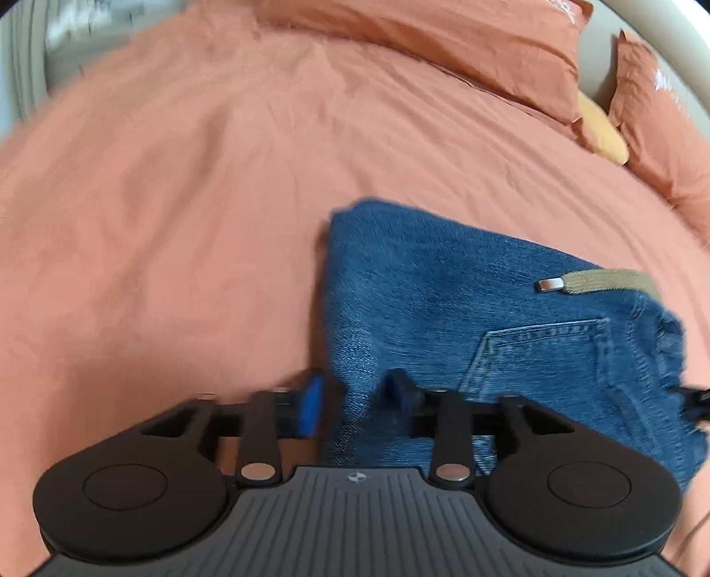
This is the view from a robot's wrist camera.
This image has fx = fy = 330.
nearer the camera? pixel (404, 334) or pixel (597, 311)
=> pixel (404, 334)
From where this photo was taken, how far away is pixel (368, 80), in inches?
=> 15.0 in
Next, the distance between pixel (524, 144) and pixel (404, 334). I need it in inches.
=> 16.8 in
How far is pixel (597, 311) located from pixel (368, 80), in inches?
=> 15.5 in
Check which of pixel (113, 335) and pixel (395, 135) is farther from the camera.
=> pixel (395, 135)
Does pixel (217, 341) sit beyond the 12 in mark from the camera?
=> nope
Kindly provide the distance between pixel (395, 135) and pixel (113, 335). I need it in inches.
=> 12.1 in
